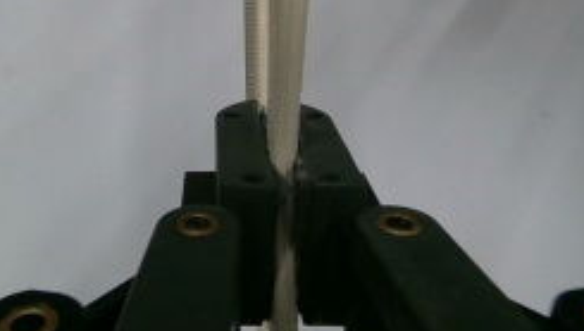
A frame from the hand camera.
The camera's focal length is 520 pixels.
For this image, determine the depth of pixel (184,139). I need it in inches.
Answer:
That's 9.7 inches.
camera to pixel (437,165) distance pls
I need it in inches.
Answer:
Roughly 10.0 inches from the viewpoint.
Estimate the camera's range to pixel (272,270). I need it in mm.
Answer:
About 88 millimetres from the camera.
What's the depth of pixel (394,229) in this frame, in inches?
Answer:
That's 3.1 inches.
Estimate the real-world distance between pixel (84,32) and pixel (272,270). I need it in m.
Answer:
Roughly 0.232 metres.
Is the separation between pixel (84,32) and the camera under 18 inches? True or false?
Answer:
True.
